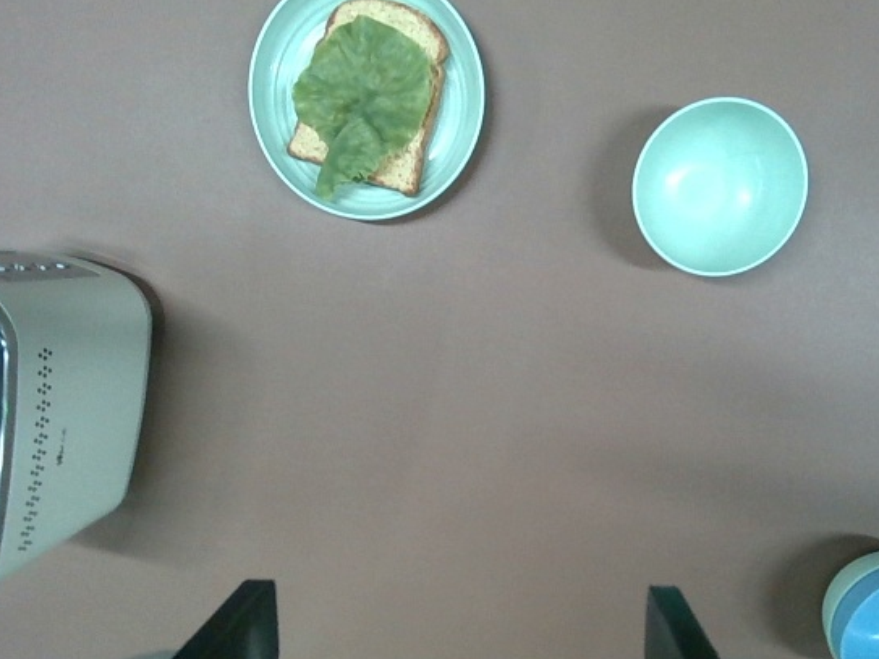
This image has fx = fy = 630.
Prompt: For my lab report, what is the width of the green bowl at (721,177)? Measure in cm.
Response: 13 centimetres

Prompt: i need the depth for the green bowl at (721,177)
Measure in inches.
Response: 21 inches

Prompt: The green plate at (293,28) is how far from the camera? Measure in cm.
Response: 52 centimetres

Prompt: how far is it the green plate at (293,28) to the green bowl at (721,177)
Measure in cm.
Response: 38 centimetres

